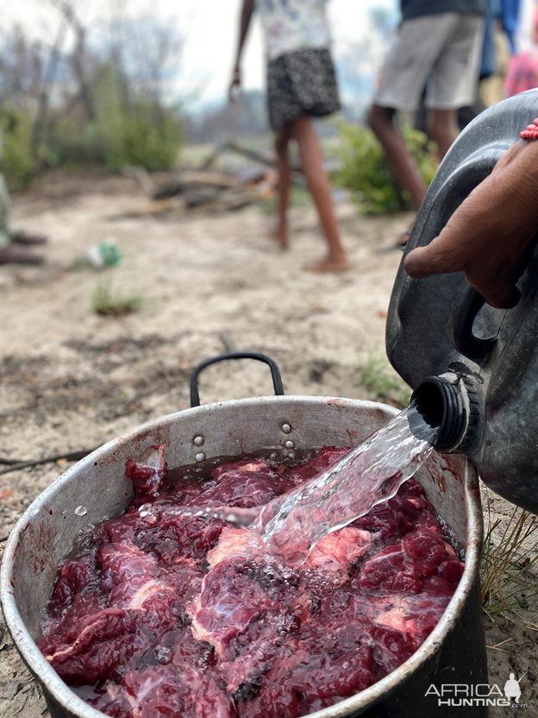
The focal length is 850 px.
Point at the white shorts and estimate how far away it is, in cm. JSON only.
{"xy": [433, 63], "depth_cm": 333.7}
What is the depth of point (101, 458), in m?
1.734
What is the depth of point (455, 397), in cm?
150.1
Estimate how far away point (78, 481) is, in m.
1.704
